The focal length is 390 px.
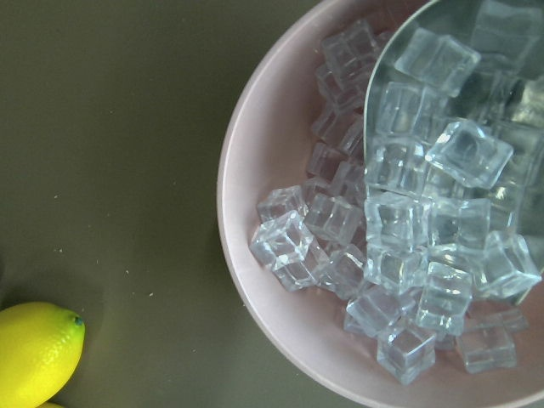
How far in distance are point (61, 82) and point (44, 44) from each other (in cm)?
2.8

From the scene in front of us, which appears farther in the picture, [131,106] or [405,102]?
[131,106]

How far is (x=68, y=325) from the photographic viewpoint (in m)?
0.264

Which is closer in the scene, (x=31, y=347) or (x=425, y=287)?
(x=425, y=287)

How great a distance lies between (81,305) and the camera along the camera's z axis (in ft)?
0.968

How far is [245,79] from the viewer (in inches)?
10.42

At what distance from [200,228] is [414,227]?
0.153 meters

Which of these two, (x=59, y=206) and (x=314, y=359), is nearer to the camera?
(x=314, y=359)

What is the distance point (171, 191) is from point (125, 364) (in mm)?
139

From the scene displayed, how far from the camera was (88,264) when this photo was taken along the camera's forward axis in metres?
0.290

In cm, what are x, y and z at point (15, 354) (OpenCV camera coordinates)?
(-15.9, 9.4, 24.2)

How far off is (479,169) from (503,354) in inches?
3.88

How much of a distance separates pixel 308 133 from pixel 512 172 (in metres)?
0.116

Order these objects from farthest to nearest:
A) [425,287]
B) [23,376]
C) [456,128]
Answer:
[23,376], [425,287], [456,128]

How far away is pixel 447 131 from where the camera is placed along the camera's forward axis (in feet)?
0.573

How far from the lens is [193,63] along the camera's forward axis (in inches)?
10.46

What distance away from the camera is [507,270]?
17.5 centimetres

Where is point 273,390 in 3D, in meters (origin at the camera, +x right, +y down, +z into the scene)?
(0.000, 0.141, 0.294)

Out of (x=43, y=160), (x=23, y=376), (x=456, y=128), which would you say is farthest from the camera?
(x=43, y=160)

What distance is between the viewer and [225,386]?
0.972 ft

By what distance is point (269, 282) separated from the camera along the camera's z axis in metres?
0.211

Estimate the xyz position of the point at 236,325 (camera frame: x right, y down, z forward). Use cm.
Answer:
(-2.7, 9.1, 28.9)

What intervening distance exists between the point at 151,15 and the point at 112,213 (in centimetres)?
13.9
